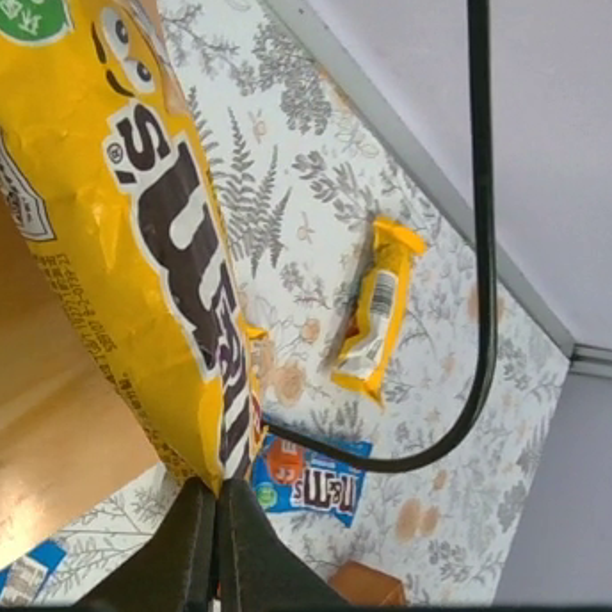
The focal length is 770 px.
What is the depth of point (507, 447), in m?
0.781
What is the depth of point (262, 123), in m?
0.441
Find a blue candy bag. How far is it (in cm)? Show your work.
Pixel: (303, 483)
Endpoints: (297, 510), (316, 454)
Span in pixels = √((316 - 297)² + (510 - 454)²) = 59 px
True span ≈ 3.8 cm
Distance = focal length × true span / span in pixels = 770 × 3.8 / 59 = 49.6 cm
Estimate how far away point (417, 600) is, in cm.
70.2
